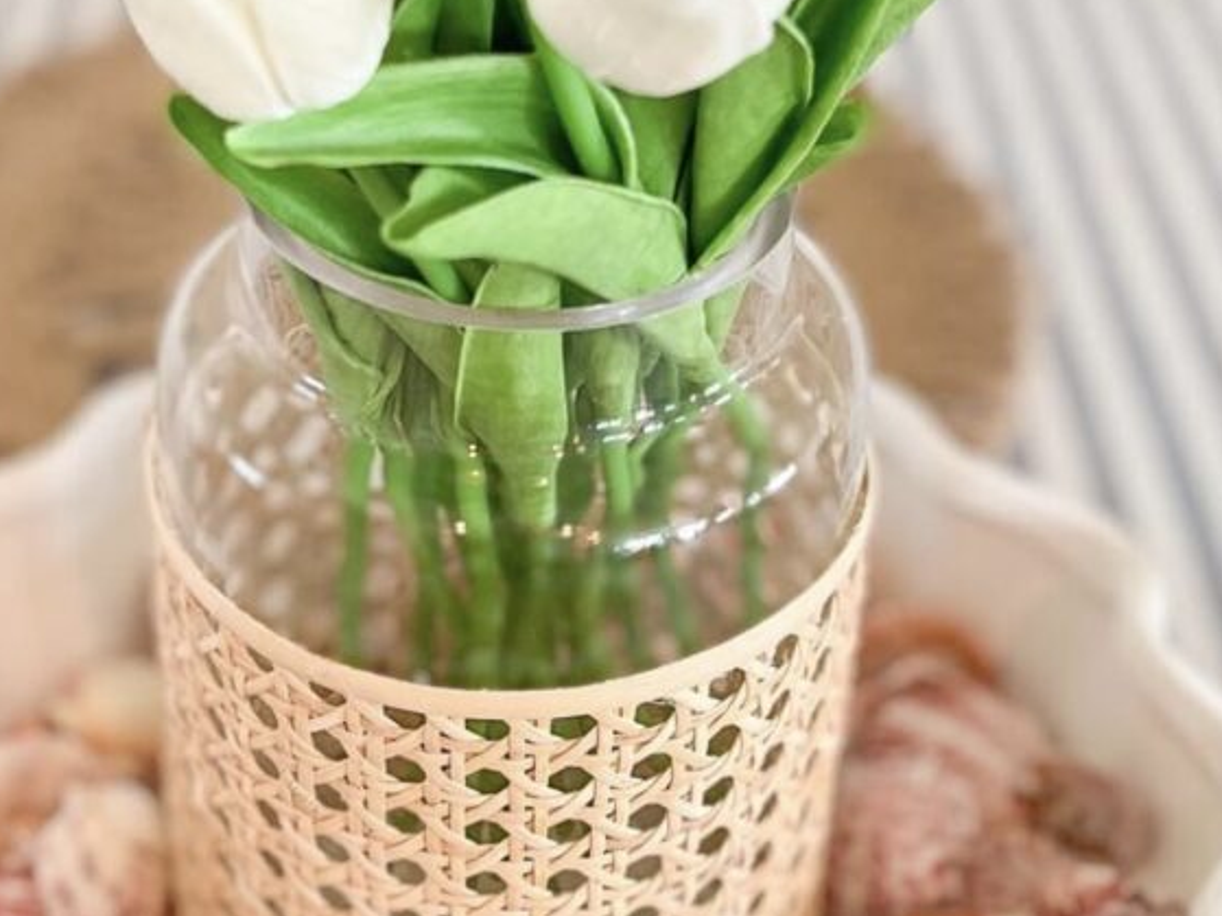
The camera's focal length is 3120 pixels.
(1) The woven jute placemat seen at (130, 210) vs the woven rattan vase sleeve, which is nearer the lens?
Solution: It looks like the woven rattan vase sleeve is nearer.
